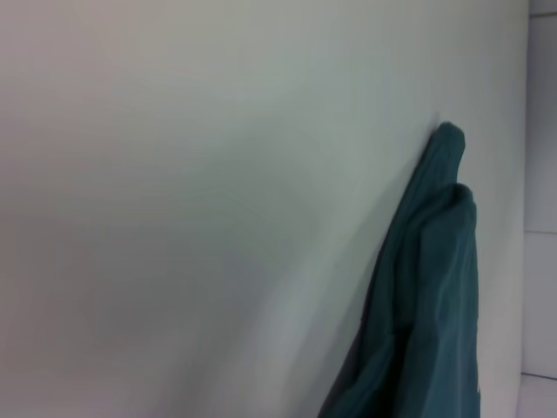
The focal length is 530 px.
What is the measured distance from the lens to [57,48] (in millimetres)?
86

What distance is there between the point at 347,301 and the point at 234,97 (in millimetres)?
107

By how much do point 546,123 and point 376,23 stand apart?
0.766 m

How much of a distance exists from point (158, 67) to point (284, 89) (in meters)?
0.053

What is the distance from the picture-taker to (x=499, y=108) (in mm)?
587

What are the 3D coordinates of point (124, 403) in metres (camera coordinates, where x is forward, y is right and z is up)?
(0.103, -0.028, -0.037)

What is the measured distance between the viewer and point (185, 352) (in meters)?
0.118

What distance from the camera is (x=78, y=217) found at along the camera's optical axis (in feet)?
0.300

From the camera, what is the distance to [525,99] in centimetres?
83.9

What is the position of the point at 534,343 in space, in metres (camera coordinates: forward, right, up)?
(1.108, 0.542, -0.271)

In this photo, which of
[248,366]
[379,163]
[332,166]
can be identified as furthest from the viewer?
[379,163]

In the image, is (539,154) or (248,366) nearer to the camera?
(248,366)

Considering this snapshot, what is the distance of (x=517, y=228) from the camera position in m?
0.855

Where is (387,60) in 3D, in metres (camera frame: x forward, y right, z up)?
(0.237, 0.051, 0.068)

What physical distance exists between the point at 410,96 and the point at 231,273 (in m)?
0.178

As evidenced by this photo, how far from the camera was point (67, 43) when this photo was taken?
8.8 cm

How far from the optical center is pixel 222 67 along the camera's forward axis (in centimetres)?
12.4

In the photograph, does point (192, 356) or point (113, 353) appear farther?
point (192, 356)

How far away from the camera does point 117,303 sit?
100 millimetres

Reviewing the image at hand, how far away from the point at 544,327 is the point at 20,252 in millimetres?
1176

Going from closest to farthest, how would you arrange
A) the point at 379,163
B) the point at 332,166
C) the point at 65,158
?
the point at 65,158
the point at 332,166
the point at 379,163
